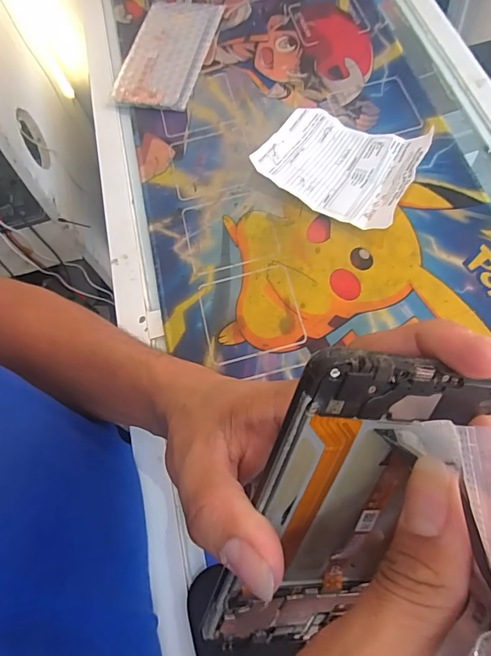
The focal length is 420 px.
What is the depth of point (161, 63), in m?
0.47
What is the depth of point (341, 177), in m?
0.37
